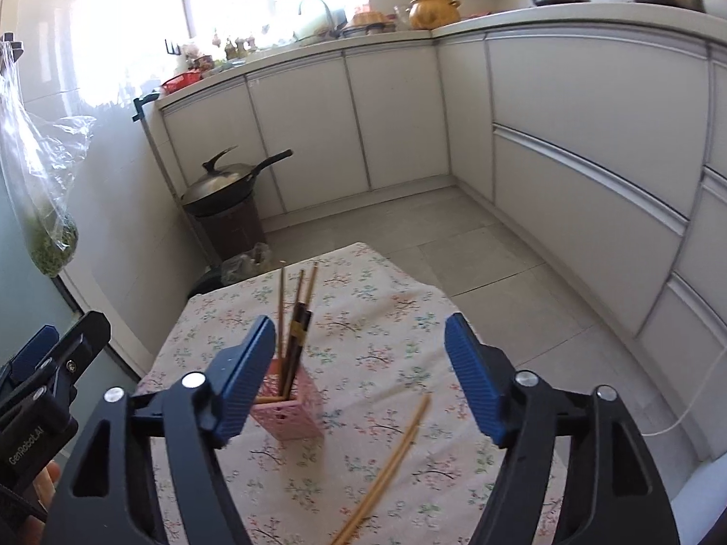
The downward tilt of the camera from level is 39°.
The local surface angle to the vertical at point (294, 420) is 3°.
